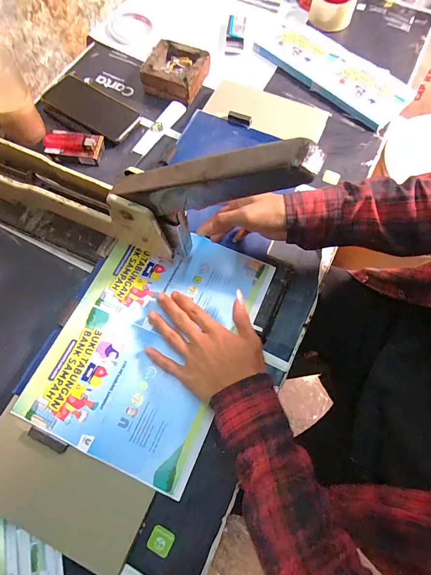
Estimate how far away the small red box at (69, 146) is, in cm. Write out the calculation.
Edges: (42, 142), (103, 150)
True size ~ 10.3 cm
Apparent size = sqrt((103 - 42)**2 + (150 - 142)**2) = 62 px
Focal length ~ 320 px
Depth = focal length * true size / apparent size = 320 * 10.3 / 62 = 53.2 cm
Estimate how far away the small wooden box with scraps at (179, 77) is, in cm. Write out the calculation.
Edges: (142, 64), (203, 82)
True size ~ 11.7 cm
Apparent size = sqrt((203 - 142)**2 + (82 - 64)**2) = 64 px
Depth = focal length * true size / apparent size = 320 * 11.7 / 64 = 58.5 cm
